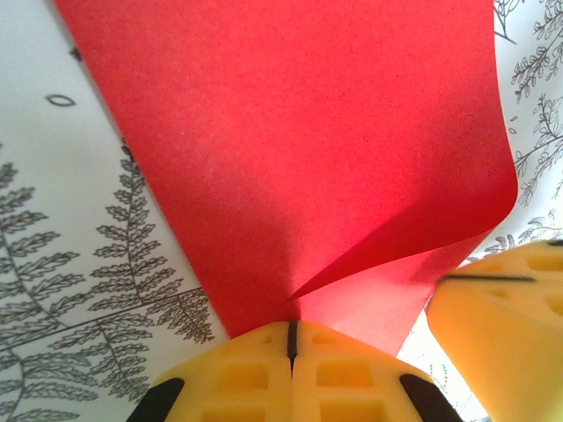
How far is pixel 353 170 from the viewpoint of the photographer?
8.4cm

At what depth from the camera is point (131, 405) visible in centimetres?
7.6

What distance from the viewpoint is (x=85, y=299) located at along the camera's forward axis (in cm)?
6.2

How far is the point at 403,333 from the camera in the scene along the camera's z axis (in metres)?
0.12

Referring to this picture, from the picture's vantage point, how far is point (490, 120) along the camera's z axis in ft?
0.35

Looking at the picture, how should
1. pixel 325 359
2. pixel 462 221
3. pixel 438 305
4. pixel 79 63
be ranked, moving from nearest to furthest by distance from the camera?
pixel 79 63
pixel 325 359
pixel 438 305
pixel 462 221

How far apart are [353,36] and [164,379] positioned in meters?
0.08

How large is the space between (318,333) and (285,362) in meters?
0.01

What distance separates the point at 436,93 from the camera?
89 mm

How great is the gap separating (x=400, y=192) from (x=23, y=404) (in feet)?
0.32

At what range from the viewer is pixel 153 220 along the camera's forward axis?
6.3 cm

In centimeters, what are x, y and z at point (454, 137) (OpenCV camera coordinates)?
(5.1, -2.2, 9.9)

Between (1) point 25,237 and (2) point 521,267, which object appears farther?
(2) point 521,267

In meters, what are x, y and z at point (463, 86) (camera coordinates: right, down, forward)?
(0.050, -0.034, 0.093)

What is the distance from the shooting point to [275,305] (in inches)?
3.41

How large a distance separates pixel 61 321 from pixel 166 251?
0.071ft

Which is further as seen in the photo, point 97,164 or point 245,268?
point 245,268

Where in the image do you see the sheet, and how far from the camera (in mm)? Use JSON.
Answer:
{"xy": [299, 131], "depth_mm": 72}
